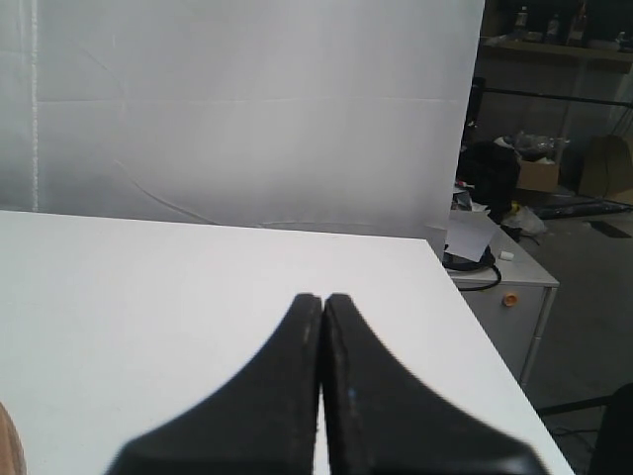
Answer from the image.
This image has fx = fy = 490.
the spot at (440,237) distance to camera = 0.881 m
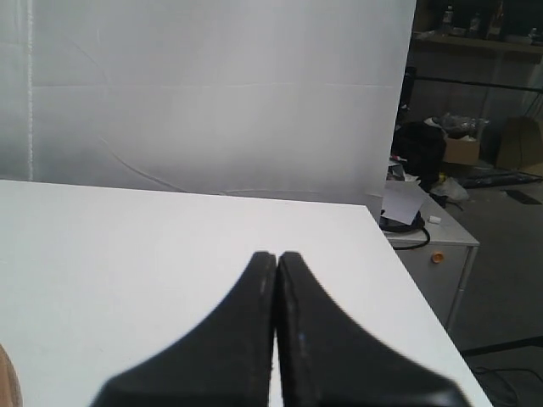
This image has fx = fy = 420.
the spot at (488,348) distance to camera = 1.521 m
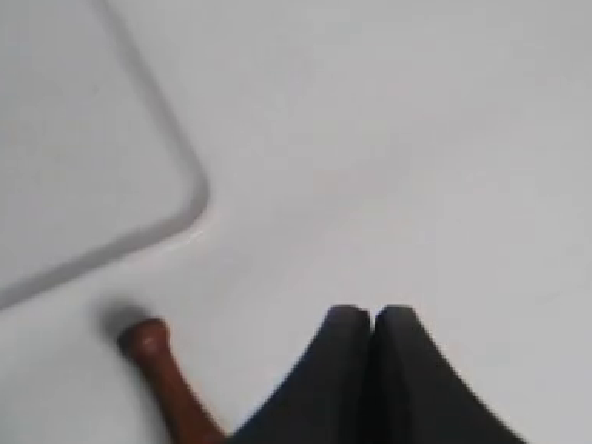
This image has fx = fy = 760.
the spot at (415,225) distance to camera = 0.419 m
